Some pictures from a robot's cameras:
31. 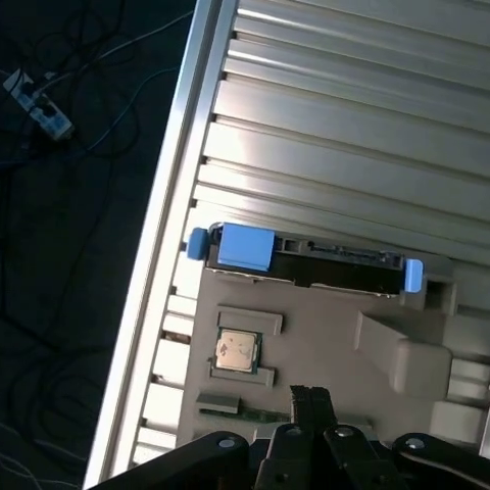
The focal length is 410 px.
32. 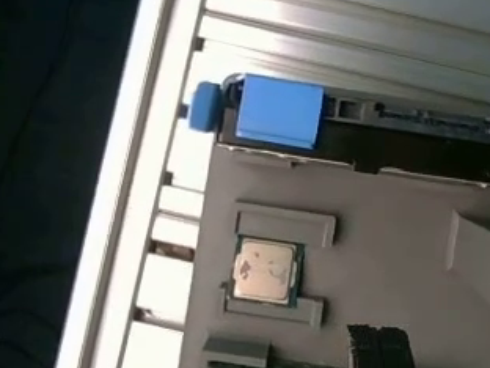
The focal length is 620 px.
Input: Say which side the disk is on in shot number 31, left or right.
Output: right
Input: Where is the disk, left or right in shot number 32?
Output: right
